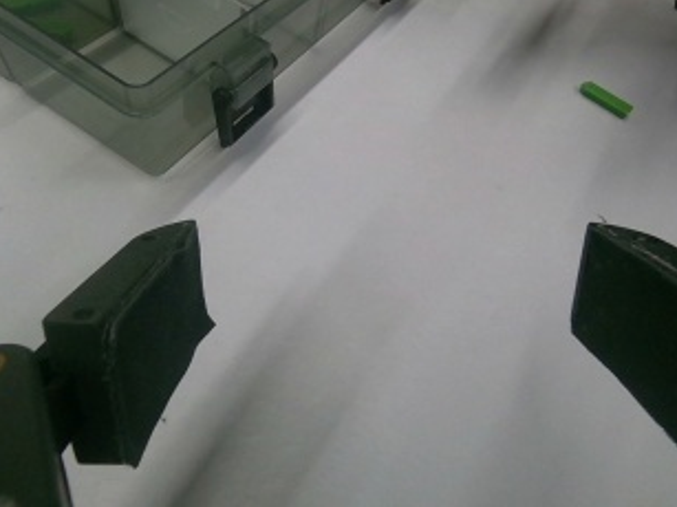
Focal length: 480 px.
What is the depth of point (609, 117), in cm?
22.2
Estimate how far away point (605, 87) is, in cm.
23.4
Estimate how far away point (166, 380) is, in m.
0.082
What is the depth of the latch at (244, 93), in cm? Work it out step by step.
True size ~ 2.9 cm
Edges: (244, 47), (244, 133)
Size in pixels = 133 - 47 = 86 px
Distance from the camera = focal length * true size / size in pixels = 480 * 2.9 / 86 = 16.2 cm
